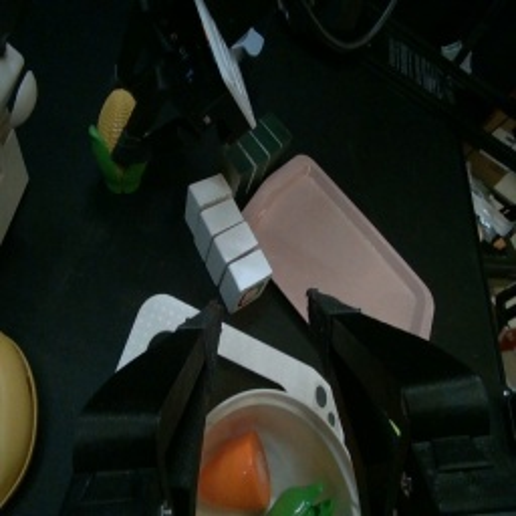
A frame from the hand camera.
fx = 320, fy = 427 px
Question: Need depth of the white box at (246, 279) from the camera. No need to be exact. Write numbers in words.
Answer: Twenty-five centimetres.

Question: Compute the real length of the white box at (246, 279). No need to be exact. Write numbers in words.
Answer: Five centimetres.

